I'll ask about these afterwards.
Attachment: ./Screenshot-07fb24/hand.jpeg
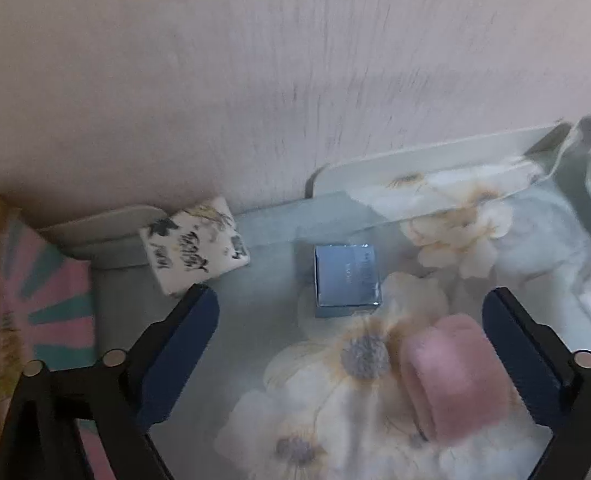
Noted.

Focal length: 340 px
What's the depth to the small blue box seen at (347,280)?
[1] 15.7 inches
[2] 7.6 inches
[2]
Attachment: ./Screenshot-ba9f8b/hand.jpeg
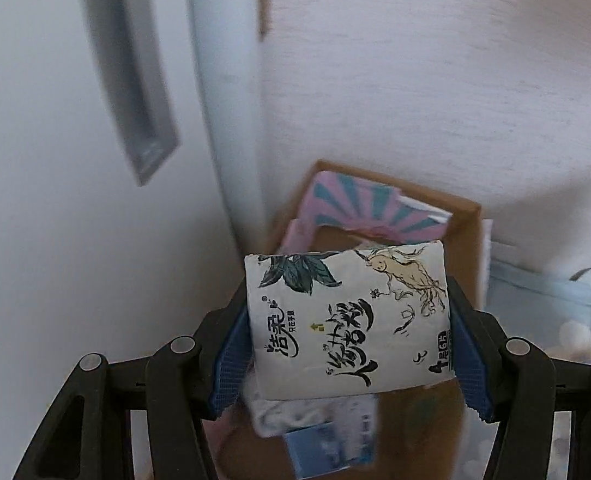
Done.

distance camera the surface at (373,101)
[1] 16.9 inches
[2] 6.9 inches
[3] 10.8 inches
[3]
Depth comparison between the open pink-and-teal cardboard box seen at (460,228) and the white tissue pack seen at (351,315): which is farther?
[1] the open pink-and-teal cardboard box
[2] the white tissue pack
[1]
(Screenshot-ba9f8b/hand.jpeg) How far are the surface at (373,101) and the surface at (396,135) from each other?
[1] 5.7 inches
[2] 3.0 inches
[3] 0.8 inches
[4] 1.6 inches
[4]
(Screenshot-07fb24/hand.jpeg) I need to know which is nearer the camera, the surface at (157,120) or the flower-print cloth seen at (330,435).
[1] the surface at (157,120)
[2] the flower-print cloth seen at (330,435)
[1]
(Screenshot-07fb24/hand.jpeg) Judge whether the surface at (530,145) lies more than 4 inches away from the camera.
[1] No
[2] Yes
[2]
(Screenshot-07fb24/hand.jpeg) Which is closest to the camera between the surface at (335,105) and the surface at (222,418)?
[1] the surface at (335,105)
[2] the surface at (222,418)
[1]
